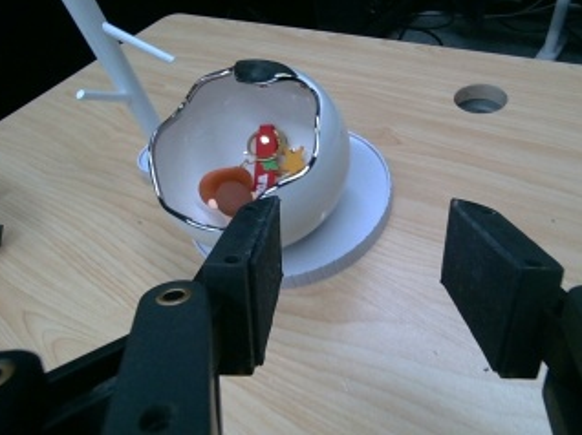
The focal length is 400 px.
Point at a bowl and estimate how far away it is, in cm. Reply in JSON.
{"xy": [251, 141], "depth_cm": 32.4}
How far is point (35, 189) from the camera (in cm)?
41.0
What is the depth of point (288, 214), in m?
0.233
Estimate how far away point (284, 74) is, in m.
0.243
